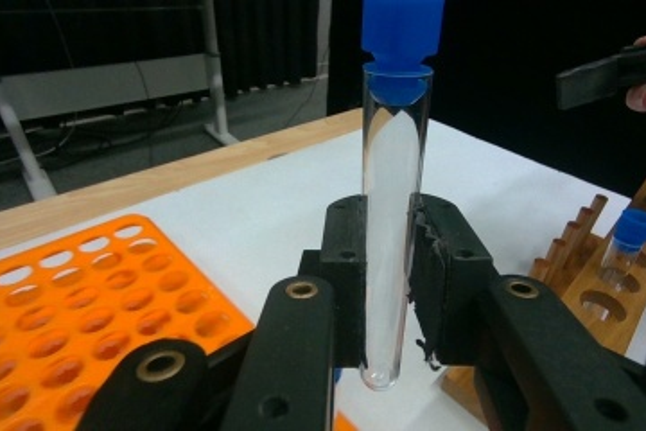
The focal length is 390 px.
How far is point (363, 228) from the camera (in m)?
0.086
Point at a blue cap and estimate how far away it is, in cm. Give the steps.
Pixel: (637, 221)
Edge pixels: (623, 246), (644, 212)
Size in pixels = √((644 - 623)² + (246 - 212)²) = 40 px
Actual size ≈ 2.0 cm
Distance from the camera = focal length · actual size / size in pixels = 390 · 2.0 / 40 = 19.5 cm
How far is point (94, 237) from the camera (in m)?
0.269
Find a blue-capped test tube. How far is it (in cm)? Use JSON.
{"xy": [401, 22], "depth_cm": 6.5}
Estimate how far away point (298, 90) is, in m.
2.559
